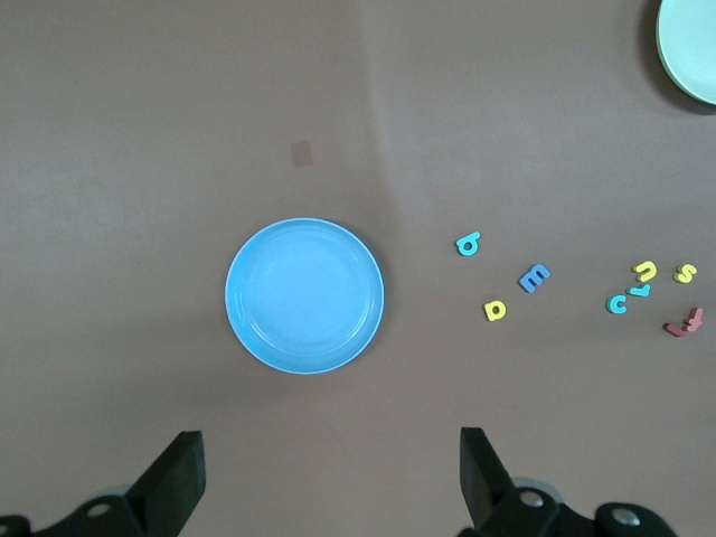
What is the distance between the point at <288, 502> and the blue plate at <304, 295>, measured point to point? -> 294 mm.
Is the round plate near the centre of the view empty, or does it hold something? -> It is empty
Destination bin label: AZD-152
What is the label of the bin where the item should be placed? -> AZD-152
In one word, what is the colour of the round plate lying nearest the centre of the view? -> Blue
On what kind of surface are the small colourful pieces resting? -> They are resting on a plain, flat, greyish-brown surface.
